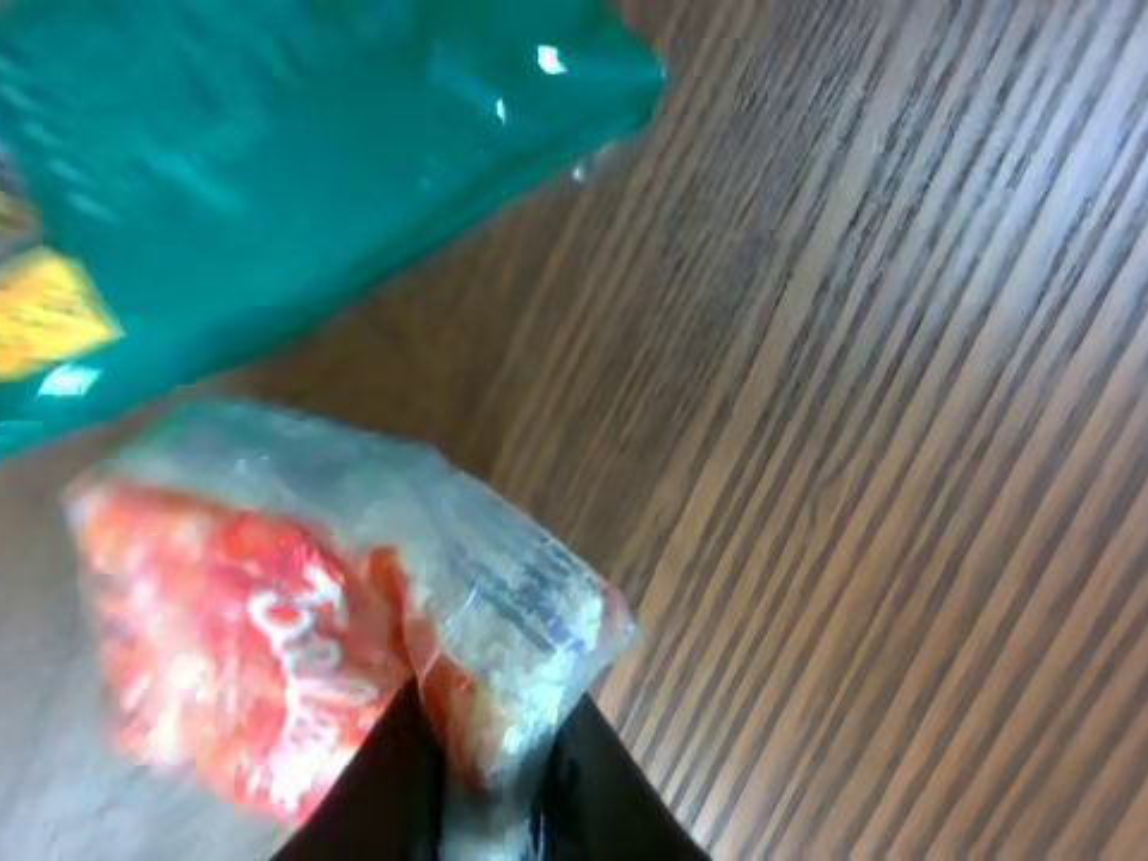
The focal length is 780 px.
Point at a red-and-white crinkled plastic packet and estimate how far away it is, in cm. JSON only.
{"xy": [319, 570], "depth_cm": 9.5}
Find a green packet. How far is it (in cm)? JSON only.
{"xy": [137, 175], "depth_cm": 10.7}
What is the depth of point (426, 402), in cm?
12.8
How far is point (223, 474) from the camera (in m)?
0.102
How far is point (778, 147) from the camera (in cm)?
12.3
